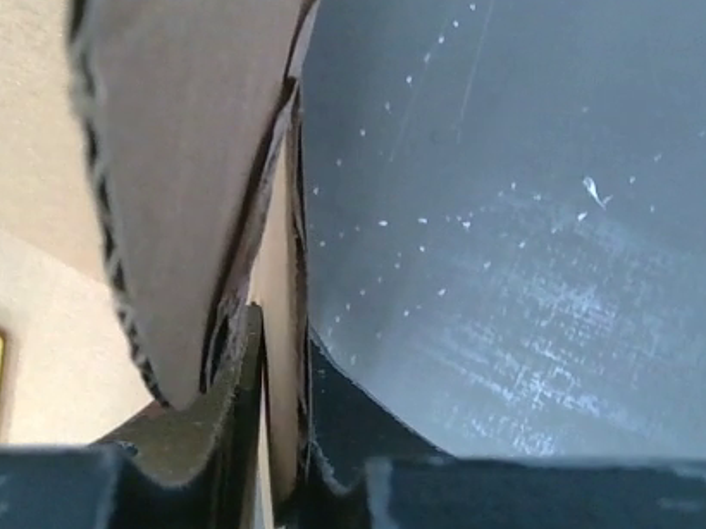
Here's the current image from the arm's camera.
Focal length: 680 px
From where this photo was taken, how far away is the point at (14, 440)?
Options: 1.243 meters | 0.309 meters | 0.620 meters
0.309 meters
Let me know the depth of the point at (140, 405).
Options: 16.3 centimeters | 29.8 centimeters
29.8 centimeters
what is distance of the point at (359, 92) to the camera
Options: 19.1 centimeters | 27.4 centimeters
27.4 centimeters
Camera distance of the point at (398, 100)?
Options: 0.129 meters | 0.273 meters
0.273 meters
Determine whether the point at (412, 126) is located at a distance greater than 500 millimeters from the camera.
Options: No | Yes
No
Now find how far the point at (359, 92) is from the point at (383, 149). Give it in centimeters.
2.5 centimeters
